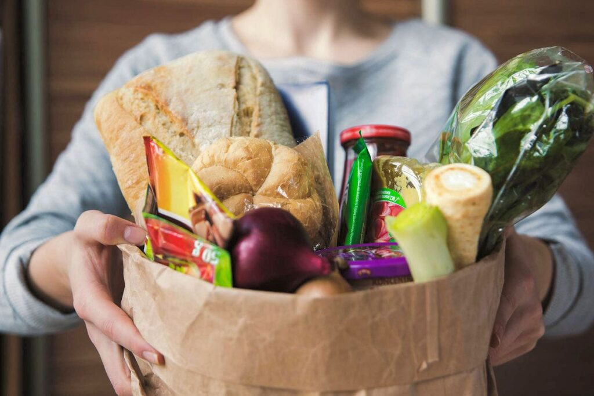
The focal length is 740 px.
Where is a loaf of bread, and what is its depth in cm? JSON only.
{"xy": [189, 112], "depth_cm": 80.7}
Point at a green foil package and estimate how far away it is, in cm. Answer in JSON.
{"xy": [356, 197], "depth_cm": 70.1}
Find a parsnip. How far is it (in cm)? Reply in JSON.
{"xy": [460, 206], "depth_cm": 56.7}
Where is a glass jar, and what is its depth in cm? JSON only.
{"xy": [374, 144], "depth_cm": 77.3}
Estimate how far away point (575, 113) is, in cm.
62.8
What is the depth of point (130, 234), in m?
0.66
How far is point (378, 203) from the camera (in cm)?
70.9
